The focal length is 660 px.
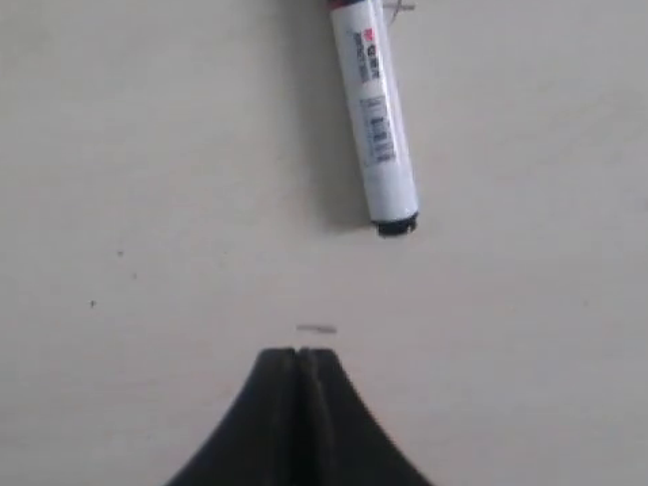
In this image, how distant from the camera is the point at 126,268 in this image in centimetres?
21.7

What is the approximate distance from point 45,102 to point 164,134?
3.7 cm

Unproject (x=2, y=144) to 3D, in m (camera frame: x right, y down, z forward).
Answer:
(-0.099, -0.030, 0.202)

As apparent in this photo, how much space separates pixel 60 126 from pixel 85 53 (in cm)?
2.4

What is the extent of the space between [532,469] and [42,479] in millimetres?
177

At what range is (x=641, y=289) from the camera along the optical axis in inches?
9.12

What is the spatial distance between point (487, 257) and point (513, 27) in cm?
7.3

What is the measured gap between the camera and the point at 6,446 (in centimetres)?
23.3

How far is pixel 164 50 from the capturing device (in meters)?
0.198

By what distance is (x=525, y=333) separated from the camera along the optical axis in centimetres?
23.4

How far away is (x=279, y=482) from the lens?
77 millimetres

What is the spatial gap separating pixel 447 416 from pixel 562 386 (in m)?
0.041

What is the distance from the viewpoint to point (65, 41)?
0.195m

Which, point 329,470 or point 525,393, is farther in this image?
point 525,393

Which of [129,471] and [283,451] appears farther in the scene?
[129,471]

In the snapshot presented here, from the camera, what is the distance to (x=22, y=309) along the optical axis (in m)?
0.218

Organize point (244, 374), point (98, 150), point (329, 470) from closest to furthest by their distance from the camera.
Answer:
point (329, 470)
point (98, 150)
point (244, 374)

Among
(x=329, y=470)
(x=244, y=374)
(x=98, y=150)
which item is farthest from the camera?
(x=244, y=374)

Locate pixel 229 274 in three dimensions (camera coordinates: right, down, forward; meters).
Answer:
(-0.031, 0.010, 0.220)

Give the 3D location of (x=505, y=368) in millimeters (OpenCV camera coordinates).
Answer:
(63, 44, 237)

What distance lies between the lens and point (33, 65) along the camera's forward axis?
7.72 inches

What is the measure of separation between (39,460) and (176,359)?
63 millimetres

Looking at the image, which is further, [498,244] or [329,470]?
[498,244]
